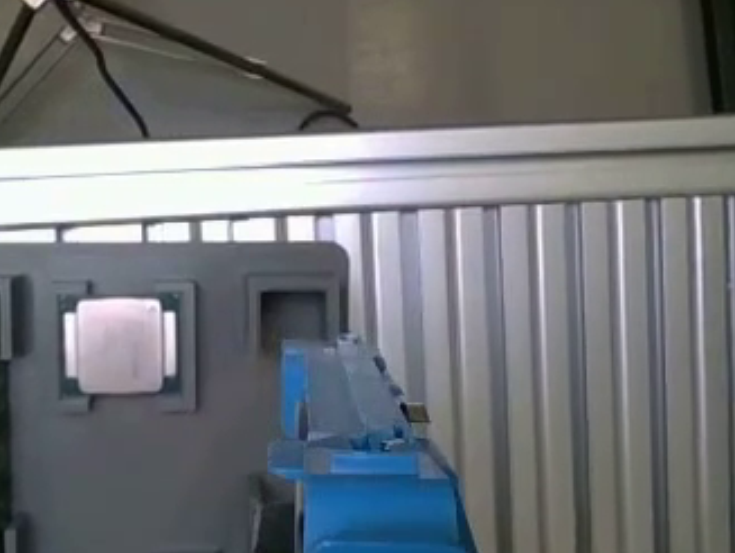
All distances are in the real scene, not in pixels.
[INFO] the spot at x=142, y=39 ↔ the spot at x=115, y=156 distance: 82.8 cm
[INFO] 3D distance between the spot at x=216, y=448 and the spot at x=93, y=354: 7.2 cm
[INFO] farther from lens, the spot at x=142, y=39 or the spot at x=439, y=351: the spot at x=142, y=39
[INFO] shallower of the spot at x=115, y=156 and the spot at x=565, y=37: the spot at x=115, y=156
